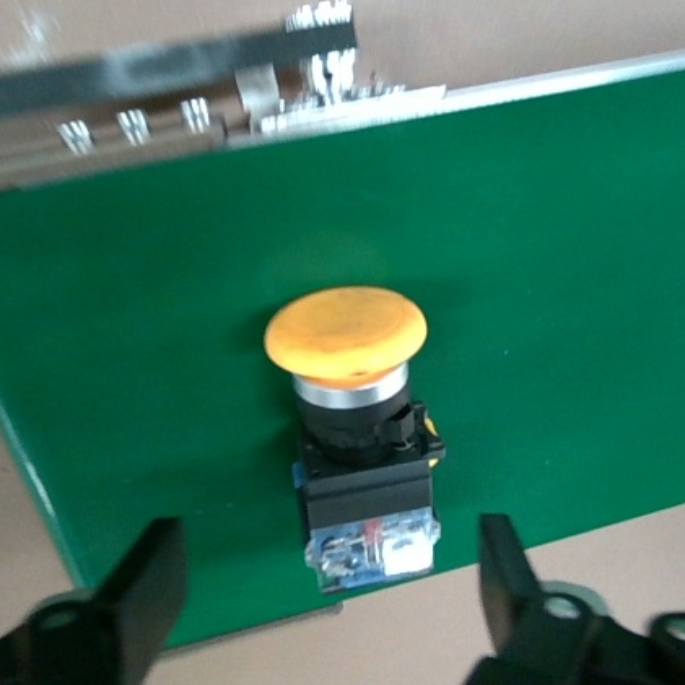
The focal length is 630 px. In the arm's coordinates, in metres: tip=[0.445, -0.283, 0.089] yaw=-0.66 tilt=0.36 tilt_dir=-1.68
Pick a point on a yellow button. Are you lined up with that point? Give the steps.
Yellow button: pixel (344, 335)
Spot straight below the gripper: (331, 533)
Offset right in the image ≈ 0.006 m
Offset up in the image ≈ 0.054 m
Image right, in the arm's axes = (cos(yaw), sin(yaw)) = (cos(-0.66), sin(-0.66)) = (0.790, -0.613)
Image up, in the arm's axes = (-sin(yaw), cos(yaw)) = (0.613, 0.790)
Move = offset right · image right + offset up · image up = 0.006 · (0.790, -0.613) + 0.054 · (0.613, 0.790) = (0.038, 0.039) m
New position = tip + move = (0.445, -0.283) + (0.038, 0.039) = (0.483, -0.244) m
Distance to move = √(0.038² + 0.039²) = 0.054 m
Lined up (within 0.02 m)? 0.054 ≥ 0.02, so no
